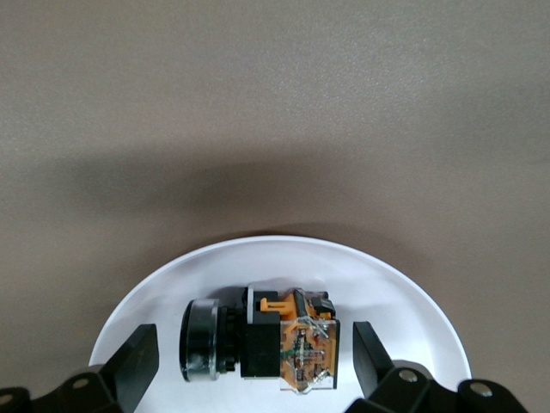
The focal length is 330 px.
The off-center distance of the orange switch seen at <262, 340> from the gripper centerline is 0.5cm right.
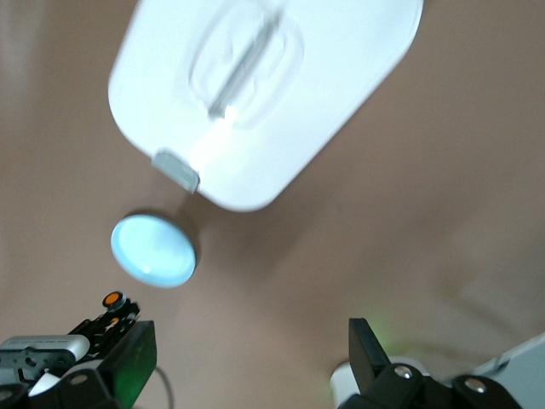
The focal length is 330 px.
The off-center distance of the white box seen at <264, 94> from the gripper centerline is 0.2cm right.
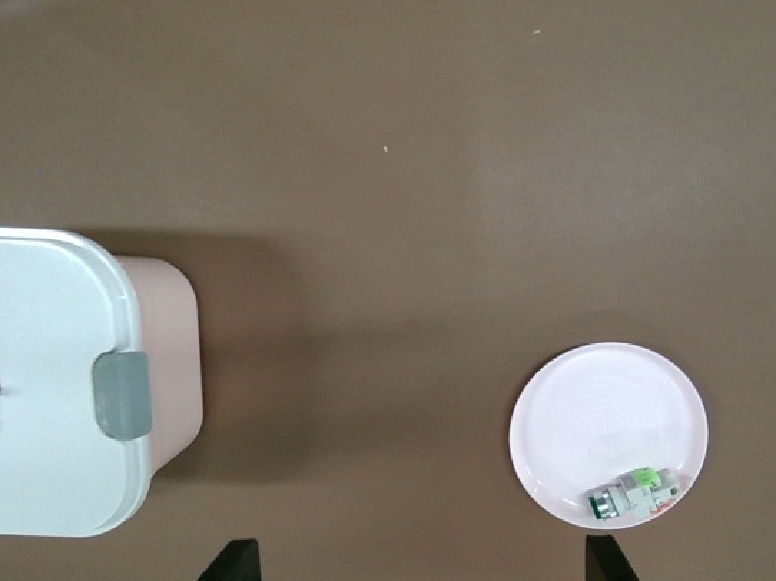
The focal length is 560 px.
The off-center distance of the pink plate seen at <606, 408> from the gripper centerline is 15.4cm right.
